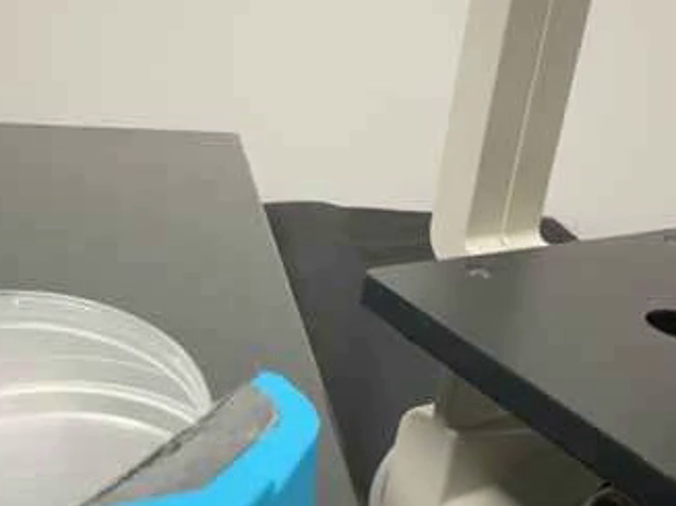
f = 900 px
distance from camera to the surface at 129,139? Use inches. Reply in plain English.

The surface at 129,139 sits about 20.9 in away.

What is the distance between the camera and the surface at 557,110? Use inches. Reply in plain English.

The surface at 557,110 sits about 14.3 in away.

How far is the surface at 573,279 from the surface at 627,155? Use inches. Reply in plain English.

approx 29.7 in

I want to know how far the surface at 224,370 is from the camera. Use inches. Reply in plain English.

10.9 in.

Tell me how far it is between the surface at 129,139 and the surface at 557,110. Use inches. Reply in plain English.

I get 10.6 in.

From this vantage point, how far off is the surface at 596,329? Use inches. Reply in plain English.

The camera is 10.9 in from the surface at 596,329.

